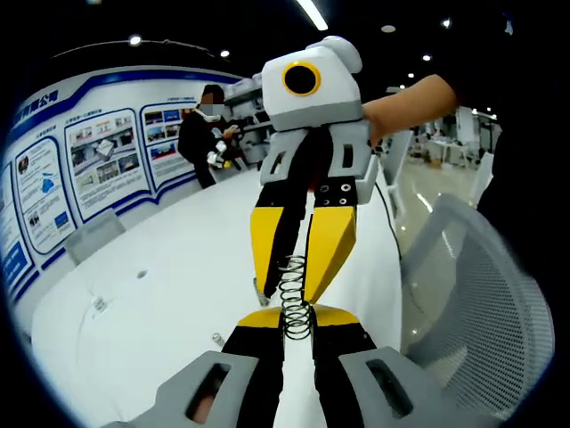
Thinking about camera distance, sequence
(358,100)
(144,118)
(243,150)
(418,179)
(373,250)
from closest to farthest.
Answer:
(358,100) → (373,250) → (144,118) → (243,150) → (418,179)

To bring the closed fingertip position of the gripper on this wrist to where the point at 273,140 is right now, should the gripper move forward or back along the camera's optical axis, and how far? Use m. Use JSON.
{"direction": "forward", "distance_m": 0.035}

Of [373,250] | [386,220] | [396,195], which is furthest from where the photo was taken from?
[396,195]

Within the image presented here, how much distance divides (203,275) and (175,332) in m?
0.161

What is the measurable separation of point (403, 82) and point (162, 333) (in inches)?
245.78

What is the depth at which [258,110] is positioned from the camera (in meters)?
3.195

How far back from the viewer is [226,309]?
0.289 m

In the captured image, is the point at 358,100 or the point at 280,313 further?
the point at 358,100

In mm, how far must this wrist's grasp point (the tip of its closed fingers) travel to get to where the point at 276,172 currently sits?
93

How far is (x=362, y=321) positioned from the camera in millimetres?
235

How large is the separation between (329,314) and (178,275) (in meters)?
0.430

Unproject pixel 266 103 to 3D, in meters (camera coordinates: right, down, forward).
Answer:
(-0.020, -0.091, 0.130)

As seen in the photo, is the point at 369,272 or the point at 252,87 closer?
the point at 369,272

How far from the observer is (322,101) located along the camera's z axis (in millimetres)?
117

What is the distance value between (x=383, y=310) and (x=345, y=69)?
30.7cm

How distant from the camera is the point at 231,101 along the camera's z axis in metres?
2.505

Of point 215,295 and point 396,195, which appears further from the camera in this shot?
point 396,195

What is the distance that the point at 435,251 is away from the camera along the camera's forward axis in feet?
0.810

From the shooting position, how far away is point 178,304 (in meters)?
0.298

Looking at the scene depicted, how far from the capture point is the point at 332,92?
11.1 cm

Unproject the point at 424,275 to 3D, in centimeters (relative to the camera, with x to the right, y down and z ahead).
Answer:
(23.1, 9.8, 25.7)

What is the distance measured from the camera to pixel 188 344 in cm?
21.7

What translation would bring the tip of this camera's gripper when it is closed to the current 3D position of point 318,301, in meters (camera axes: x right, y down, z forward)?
(0.041, 0.078, 0.171)

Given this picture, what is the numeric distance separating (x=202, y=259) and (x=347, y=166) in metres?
0.444

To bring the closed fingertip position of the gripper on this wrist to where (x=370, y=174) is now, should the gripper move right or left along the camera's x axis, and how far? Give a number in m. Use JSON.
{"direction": "right", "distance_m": 0.044}

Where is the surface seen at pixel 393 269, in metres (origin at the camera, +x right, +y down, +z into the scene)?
(0.197, 0.099, 0.318)

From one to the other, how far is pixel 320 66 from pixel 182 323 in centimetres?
39.4
